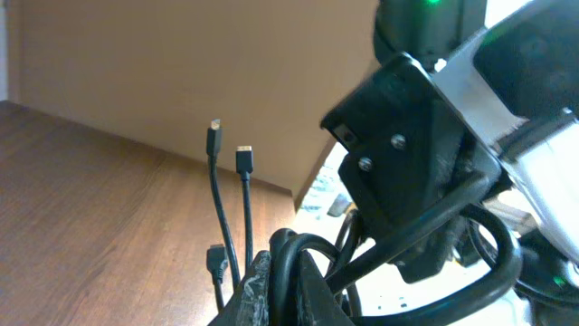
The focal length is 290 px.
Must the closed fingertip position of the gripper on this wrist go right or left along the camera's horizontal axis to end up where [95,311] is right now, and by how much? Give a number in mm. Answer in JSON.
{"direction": "left", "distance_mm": 282}

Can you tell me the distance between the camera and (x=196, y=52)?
2.418 feet

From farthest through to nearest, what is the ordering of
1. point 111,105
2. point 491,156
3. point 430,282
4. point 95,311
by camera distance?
point 111,105 > point 95,311 > point 430,282 > point 491,156

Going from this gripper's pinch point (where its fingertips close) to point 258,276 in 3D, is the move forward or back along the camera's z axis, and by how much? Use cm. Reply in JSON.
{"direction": "back", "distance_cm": 2.1}

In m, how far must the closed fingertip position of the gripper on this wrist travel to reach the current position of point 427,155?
0.081

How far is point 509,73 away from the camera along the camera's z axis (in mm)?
131

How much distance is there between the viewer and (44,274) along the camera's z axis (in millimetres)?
436

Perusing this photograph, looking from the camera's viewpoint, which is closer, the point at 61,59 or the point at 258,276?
the point at 258,276

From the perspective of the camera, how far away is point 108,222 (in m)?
0.559

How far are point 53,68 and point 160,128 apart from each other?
0.933 ft

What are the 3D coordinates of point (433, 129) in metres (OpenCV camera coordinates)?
(0.066, -0.016, 0.135)

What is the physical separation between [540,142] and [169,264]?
558 mm

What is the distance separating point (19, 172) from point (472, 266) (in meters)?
0.797

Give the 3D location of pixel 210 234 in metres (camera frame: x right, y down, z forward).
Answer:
(-0.174, 0.155, 0.639)

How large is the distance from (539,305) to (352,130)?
0.321 metres

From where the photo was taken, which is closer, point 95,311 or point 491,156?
point 491,156

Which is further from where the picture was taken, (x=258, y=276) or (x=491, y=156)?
(x=491, y=156)

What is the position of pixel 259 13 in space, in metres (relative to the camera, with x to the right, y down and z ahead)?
(-0.074, -0.363, 0.705)

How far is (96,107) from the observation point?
0.778 m

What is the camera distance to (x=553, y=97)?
129 millimetres

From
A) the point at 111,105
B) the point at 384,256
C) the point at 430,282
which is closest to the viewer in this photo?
the point at 384,256

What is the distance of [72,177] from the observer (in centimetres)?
61.9

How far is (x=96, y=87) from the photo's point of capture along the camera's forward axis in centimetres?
75.5

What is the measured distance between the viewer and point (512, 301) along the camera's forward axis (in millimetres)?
325

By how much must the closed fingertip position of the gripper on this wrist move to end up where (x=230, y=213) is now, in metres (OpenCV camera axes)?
(-0.147, 0.089, 0.632)

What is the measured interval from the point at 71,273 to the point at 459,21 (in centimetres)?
58.7

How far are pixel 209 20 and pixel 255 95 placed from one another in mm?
211
